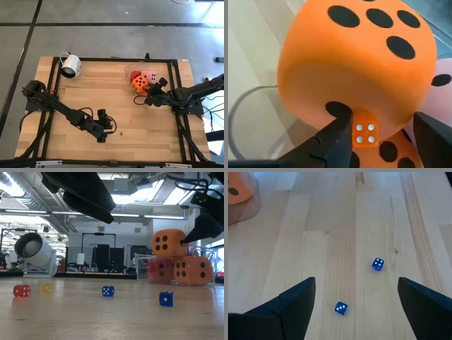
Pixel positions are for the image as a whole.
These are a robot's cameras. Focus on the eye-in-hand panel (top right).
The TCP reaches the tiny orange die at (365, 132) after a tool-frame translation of 1.1 centimetres to the left, 0.3 centimetres down and 0.8 centimetres back.
